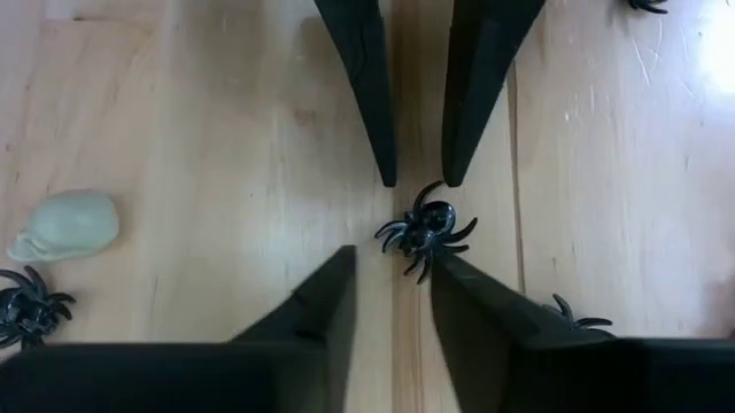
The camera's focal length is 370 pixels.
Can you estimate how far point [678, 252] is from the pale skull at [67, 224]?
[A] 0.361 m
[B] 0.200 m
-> B
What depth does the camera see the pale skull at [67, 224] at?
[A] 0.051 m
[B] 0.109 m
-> B
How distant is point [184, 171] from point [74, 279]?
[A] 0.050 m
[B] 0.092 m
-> A
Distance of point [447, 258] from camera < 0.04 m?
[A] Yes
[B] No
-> B
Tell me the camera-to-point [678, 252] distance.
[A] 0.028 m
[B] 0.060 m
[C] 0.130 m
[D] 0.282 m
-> C
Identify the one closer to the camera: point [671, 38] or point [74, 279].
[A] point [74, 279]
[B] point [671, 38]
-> A
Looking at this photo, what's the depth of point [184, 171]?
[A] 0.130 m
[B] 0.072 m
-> A
